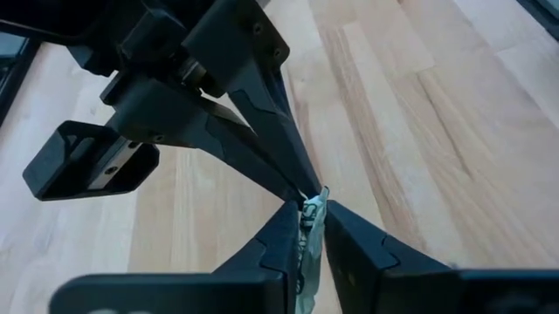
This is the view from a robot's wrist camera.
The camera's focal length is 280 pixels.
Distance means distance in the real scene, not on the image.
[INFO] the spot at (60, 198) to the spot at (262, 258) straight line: 11.9 centimeters.
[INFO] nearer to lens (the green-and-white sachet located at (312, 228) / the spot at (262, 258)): The spot at (262, 258).
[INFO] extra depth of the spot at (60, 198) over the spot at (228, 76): 2.2 centimeters.
